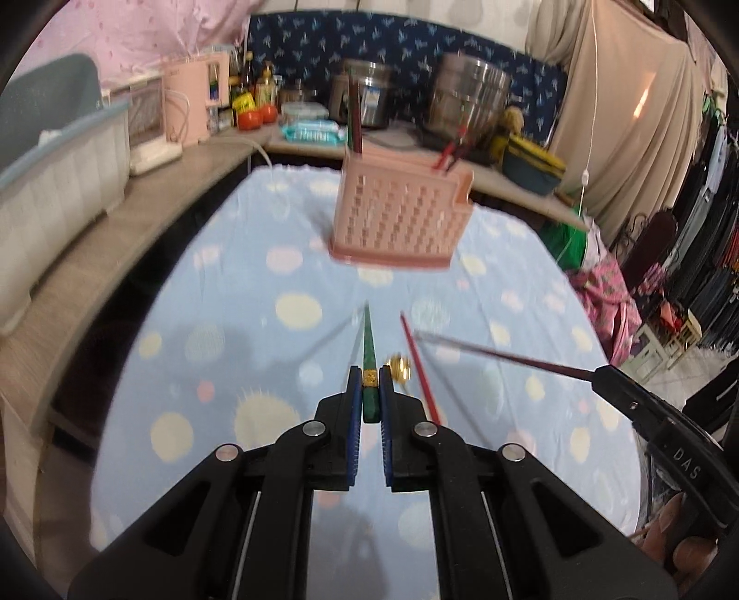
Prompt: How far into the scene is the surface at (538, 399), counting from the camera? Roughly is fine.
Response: 0.29 m

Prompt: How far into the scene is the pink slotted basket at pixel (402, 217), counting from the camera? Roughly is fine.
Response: 0.35 m

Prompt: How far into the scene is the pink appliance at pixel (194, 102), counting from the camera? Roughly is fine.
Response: 0.47 m

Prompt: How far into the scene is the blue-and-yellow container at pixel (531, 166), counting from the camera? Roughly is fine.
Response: 0.73 m

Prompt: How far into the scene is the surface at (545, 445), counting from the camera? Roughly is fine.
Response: 0.25 m

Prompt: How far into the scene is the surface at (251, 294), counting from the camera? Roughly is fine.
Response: 0.31 m

